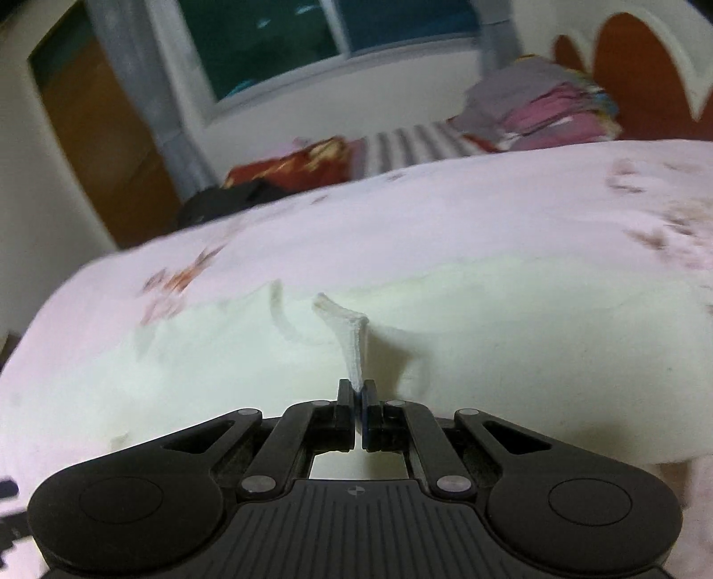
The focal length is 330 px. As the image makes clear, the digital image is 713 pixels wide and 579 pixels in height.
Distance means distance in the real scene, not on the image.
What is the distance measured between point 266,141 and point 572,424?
77.21 inches

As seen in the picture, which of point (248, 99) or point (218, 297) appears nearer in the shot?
point (218, 297)

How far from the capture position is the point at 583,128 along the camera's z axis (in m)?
0.87

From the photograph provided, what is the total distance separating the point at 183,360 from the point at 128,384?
2.96 inches

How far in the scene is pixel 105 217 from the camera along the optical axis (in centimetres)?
191.7

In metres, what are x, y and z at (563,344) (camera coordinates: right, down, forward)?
(0.131, 0.022, 0.183)

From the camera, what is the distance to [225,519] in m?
0.05

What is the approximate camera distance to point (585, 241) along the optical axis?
0.24 m

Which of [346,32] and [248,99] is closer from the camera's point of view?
[346,32]

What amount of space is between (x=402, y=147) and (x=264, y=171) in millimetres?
614

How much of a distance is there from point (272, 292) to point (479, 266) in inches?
7.41

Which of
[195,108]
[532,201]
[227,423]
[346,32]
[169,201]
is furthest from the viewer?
[169,201]

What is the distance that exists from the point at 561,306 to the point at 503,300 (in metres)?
0.04

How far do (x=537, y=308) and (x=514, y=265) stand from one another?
0.05 m

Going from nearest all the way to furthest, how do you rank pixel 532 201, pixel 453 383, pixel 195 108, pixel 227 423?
pixel 227 423 → pixel 453 383 → pixel 532 201 → pixel 195 108

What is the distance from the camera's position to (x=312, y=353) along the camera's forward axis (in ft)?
0.79

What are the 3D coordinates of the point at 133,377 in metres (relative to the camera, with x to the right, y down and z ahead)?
(-0.228, 0.069, 0.280)

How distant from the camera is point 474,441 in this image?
0.07 meters

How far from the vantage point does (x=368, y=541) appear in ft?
0.14

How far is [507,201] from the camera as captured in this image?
12.32 inches

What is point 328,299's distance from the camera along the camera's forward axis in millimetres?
277

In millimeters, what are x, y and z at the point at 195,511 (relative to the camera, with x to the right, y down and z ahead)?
(-28, 35, 45)

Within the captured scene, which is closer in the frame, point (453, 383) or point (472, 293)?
point (453, 383)
